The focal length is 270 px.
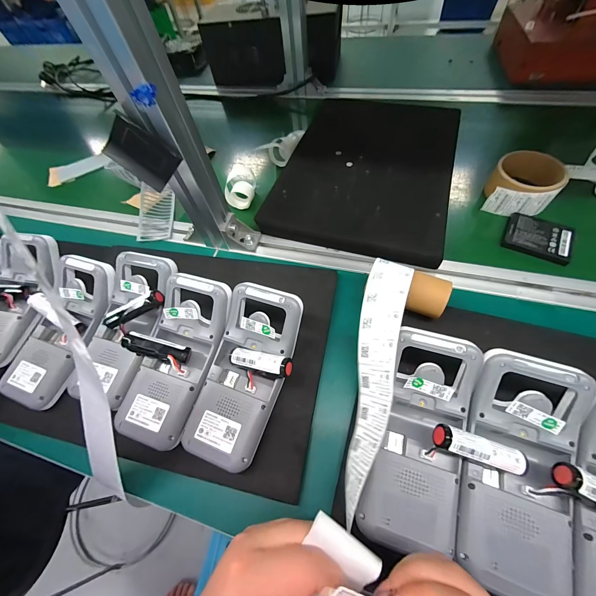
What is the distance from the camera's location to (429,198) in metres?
0.36

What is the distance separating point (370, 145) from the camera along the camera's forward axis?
43.6 centimetres

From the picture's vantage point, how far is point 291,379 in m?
0.28

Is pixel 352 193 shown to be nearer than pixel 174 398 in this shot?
No

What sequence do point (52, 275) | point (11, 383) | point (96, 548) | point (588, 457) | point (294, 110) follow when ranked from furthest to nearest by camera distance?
point (96, 548)
point (294, 110)
point (52, 275)
point (11, 383)
point (588, 457)

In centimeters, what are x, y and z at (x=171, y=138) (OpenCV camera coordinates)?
(-12.0, -15.2, 25.2)

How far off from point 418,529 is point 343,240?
304 mm

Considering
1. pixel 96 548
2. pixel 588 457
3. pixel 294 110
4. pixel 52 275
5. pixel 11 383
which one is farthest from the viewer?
pixel 96 548

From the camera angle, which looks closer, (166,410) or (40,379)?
(166,410)

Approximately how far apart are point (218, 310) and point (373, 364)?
16.5 cm

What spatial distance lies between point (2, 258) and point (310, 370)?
1.421 feet

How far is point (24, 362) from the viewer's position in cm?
29.8

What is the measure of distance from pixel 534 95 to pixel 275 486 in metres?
0.77

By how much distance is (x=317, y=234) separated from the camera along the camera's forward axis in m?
0.37

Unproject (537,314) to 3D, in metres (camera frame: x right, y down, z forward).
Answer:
(0.276, 0.019, 0.307)

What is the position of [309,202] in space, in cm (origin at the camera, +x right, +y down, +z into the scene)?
(1.7, -13.9, 38.8)

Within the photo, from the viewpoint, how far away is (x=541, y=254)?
0.34 metres

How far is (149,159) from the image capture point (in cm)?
28.3

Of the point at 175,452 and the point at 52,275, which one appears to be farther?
the point at 52,275

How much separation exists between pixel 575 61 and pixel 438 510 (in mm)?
798

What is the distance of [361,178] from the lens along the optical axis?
1.319ft

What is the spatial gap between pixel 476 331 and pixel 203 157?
35.7 centimetres

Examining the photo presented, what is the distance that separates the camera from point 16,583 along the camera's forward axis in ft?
1.43
